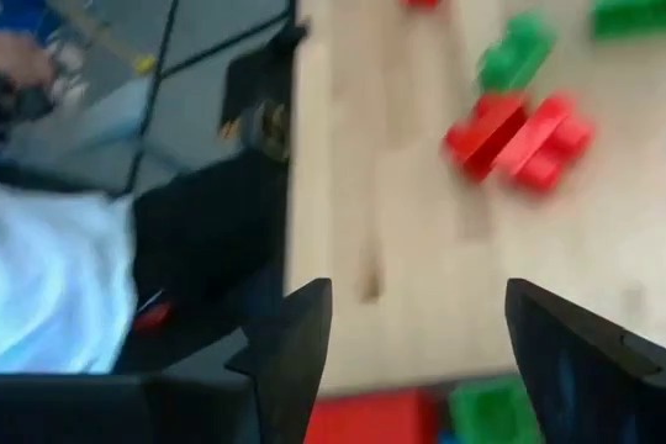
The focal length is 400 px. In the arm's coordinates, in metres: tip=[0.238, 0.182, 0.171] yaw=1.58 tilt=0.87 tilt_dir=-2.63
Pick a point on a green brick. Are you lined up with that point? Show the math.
Green brick: at (623, 17)
Going straight down, the gripper lands at: (537, 343)
Offset right in the image: about 0.091 m
Offset up in the image: about 0.220 m
Image right, in the arm's axes = (cos(yaw), sin(yaw)) = (cos(1.58), sin(1.58)) = (-0.009, 1.000)
Image up, in the arm's axes = (-sin(yaw), cos(yaw)) = (-1.000, -0.009)
Move = offset right * image right + offset up * image up = 0.091 * (-0.009, 1.000) + 0.220 * (-1.000, -0.009) = (-0.221, 0.089) m
Target = tip + move = (0.238, 0.182) + (-0.221, 0.089) = (0.017, 0.271) m
Length of the move = sqrt((-0.221)^2 + 0.089^2) = 0.238 m
Lined up (within 0.02 m)? 0.238 >= 0.02, so no
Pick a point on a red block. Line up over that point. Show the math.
Red block: at (479, 136)
Going straight down, the gripper lands at: (537, 343)
Offset right in the image: about -0.016 m
Offset up in the image: about 0.140 m
Image right, in the arm's axes = (cos(yaw), sin(yaw)) = (cos(1.58), sin(1.58)) = (-0.009, 1.000)
Image up, in the arm's axes = (-sin(yaw), cos(yaw)) = (-1.000, -0.009)
Move = offset right * image right + offset up * image up = -0.016 * (-0.009, 1.000) + 0.140 * (-1.000, -0.009) = (-0.140, -0.017) m
Target = tip + move = (0.238, 0.182) + (-0.140, -0.017) = (0.098, 0.165) m
Length of the move = sqrt((-0.140)^2 + (-0.017)^2) = 0.141 m
Lined up before moving (within 0.02 m)? 0.141 >= 0.02, so no
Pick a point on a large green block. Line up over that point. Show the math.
Large green block: at (514, 57)
Going straight down, the gripper lands at: (537, 343)
Offset right in the image: about 0.017 m (measured parallel to the ground, though from here the point appears left of the landing spot)
Offset up in the image: about 0.200 m
Image right, in the arm's axes = (cos(yaw), sin(yaw)) = (cos(1.58), sin(1.58)) = (-0.009, 1.000)
Image up, in the arm's axes = (-sin(yaw), cos(yaw)) = (-1.000, -0.009)
Move = offset right * image right + offset up * image up = 0.017 * (-0.009, 1.000) + 0.200 * (-1.000, -0.009) = (-0.200, 0.015) m
Target = tip + move = (0.238, 0.182) + (-0.200, 0.015) = (0.038, 0.197) m
Length of the move = sqrt((-0.200)^2 + 0.015^2) = 0.201 m
Lined up before moving (within 0.02 m)? 0.201 >= 0.02, so no
